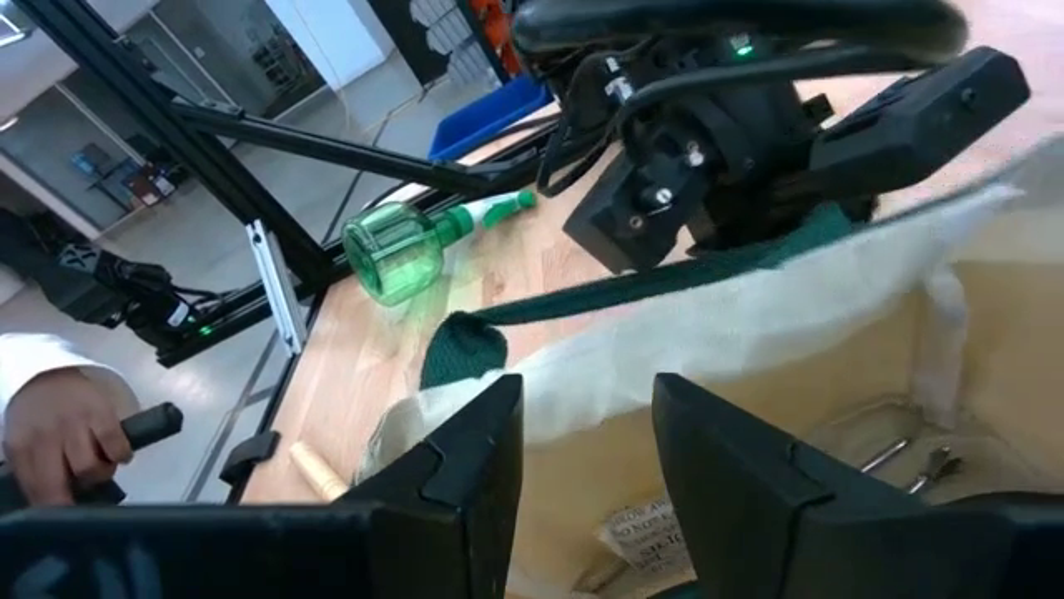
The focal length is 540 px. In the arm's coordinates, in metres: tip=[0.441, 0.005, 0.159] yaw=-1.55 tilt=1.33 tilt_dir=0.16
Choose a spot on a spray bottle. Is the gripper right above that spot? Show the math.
Spray bottle: at (408, 250)
Spot straight below the gripper: below the picture
Gap right in the picture: about -0.187 m
Gap up in the picture: about 0.335 m
Picture right, in the arm's axes = (cos(yaw), sin(yaw)) = (cos(-1.55), sin(-1.55)) = (0.021, -1.000)
Picture up, in the arm's axes = (-sin(yaw), cos(yaw)) = (1.000, 0.021)
Move = gap right * picture right + gap up * picture up = -0.187 * (0.021, -1.000) + 0.335 * (1.000, 0.021) = (0.331, 0.194) m
New position = tip + move = (0.441, 0.005) + (0.331, 0.194) = (0.772, 0.199) m
Distance to move = sqrt(0.331^2 + 0.194^2) = 0.384 m
Lined up (within 0.02 m)? 0.384 >= 0.02, so no
